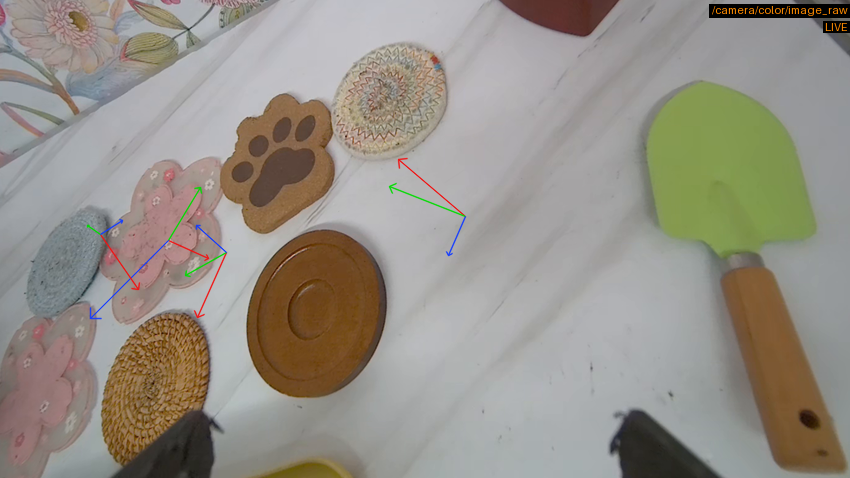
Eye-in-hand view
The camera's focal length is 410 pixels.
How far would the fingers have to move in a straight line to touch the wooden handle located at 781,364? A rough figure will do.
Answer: 18 centimeters
